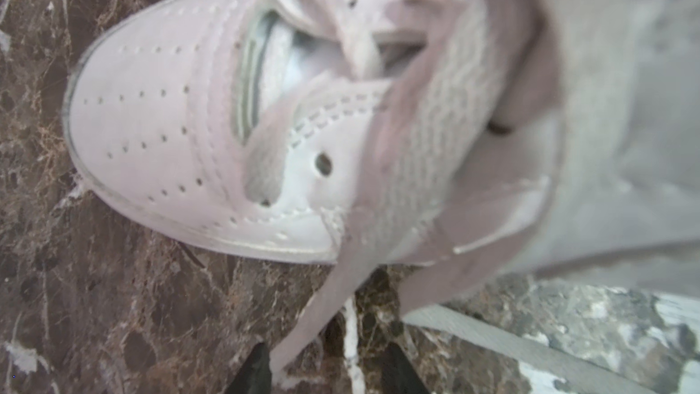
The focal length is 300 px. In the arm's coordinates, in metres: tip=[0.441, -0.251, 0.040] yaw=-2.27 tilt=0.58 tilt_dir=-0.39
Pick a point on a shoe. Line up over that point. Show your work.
Shoe: at (355, 112)
Spot straight below the gripper: (336, 327)
Gap right in the image ≈ 0.016 m
Gap up in the image ≈ 0.059 m
Image right, in the arm's axes = (cos(yaw), sin(yaw)) = (cos(-2.27), sin(-2.27)) = (-0.644, -0.765)
Image up, in the arm's axes = (-sin(yaw), cos(yaw)) = (0.765, -0.644)
Move = gap right × image right + gap up × image up = 0.016 × (-0.644, -0.765) + 0.059 × (0.765, -0.644) = (0.035, -0.050) m
Goal = tip + move = (0.441, -0.251) + (0.035, -0.050) = (0.476, -0.301) m
Length of the move = √(0.035² + (-0.050)²) = 0.061 m
Lined up before moving (within 0.02 m)? 0.061 ≥ 0.02, so no
